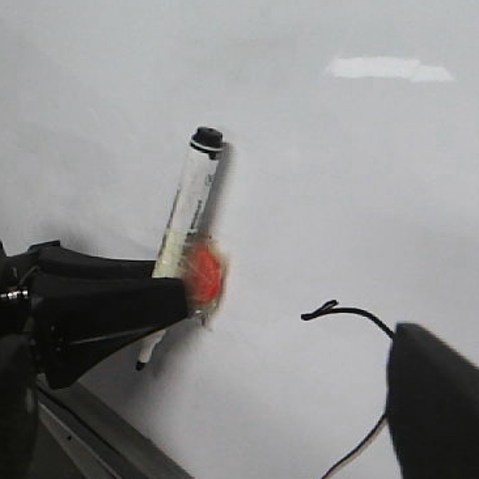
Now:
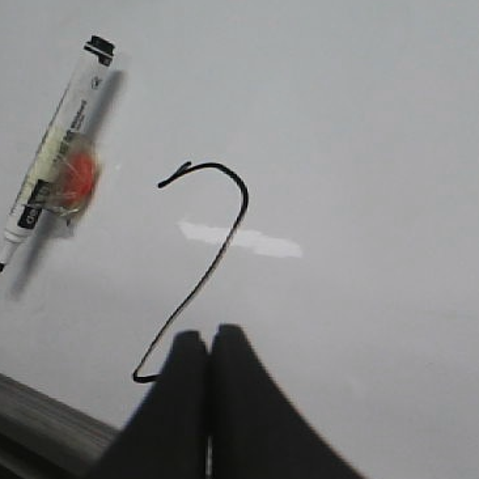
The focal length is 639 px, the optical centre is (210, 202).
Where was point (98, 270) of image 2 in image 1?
[245, 385]
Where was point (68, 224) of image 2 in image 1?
[204, 322]
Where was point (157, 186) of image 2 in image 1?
[300, 317]
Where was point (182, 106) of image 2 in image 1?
[317, 222]
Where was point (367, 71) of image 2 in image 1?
out of view
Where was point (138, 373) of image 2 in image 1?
out of view
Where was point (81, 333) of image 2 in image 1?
[236, 445]
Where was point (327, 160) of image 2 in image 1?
out of view
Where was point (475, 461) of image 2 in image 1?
out of view
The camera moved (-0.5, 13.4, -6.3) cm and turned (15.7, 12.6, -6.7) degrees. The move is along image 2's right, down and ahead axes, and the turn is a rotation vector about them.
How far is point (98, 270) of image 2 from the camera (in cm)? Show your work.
In image 1: (245, 385)
Lens distortion: small
Corrected for the turn = (245, 385) rotated by (-15.7, -12.6, 6.7) degrees = (62, 596)
Disparity in y = 596 - 270 = 326 px
Pixels from centre = 596 - 202 = 394 px
Depth = (focal length * move down - pixels from centre * move ahead) / disparity = (639 * 13.4 - 394 * (-6.3)) / 326 = (8562.6 - (-2482.2)) / 326 = 11044.8 / 326 = 33.9 cm
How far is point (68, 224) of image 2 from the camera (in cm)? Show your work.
In image 1: (204, 322)
Lens distortion: small
Corrected for the turn = (204, 322) rotated by (-15.7, -12.6, 6.7) degrees = (25, 515)
Disparity in y = 515 - 224 = 291 px
Pixels from centre = 515 - 202 = 313 px
Depth = (focal length * move down - pixels from centre * move ahead) / disparity = (639 * 13.4 - 313 * (-6.3)) / 291 = (8562.6 - (-1971.9)) / 291 = 10534.5 / 291 = 36.2 cm
